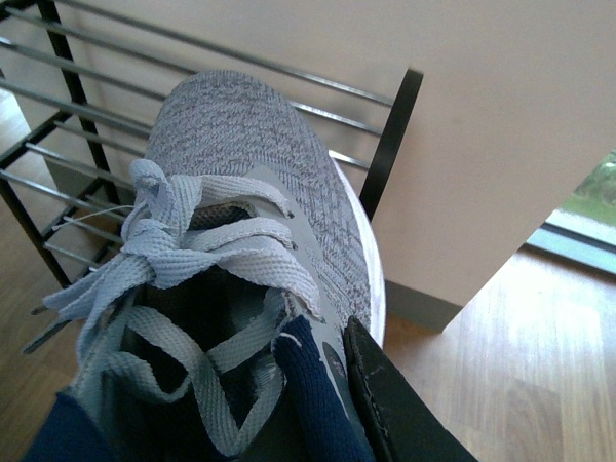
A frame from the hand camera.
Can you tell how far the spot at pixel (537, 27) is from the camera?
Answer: ~37.3 centimeters
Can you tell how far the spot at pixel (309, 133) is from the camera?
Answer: ~16.5 centimeters
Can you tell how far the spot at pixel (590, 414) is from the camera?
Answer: ~79.5 centimeters
